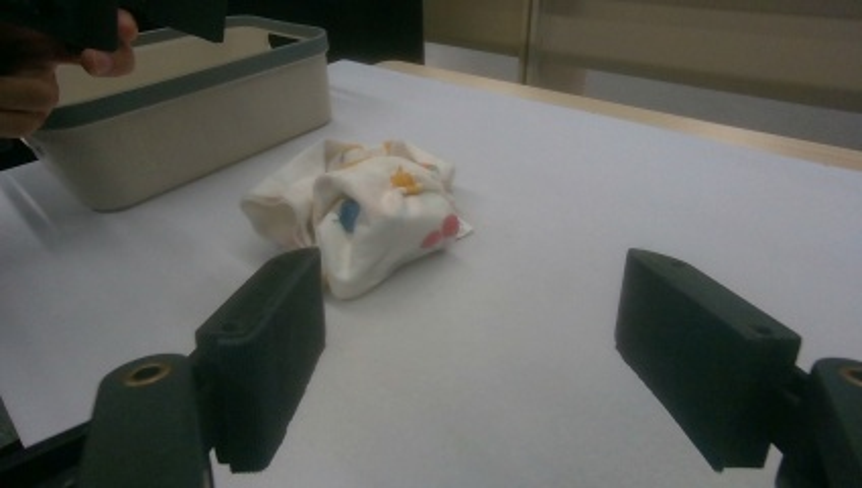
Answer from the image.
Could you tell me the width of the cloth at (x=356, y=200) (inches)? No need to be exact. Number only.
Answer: 5
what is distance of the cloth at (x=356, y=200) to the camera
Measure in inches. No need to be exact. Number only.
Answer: 10
